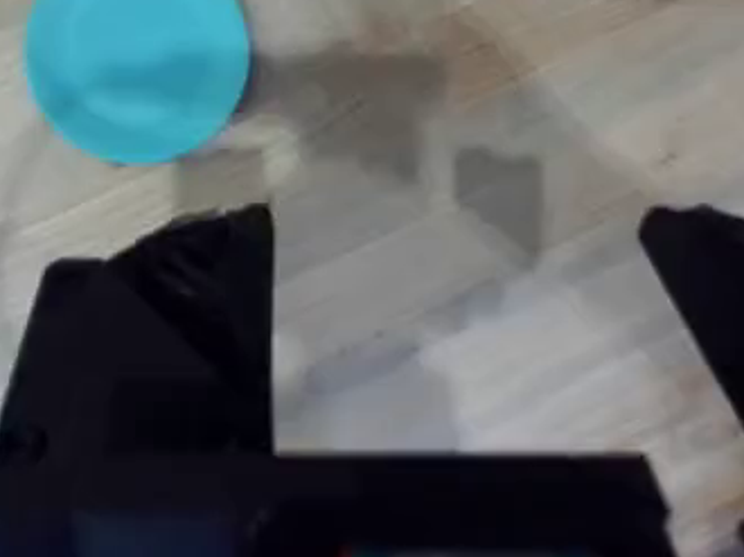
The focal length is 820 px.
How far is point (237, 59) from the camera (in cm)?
42.2
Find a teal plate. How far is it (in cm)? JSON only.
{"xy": [136, 46], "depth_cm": 42.3}
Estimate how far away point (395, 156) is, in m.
0.43
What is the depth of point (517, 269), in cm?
43.7
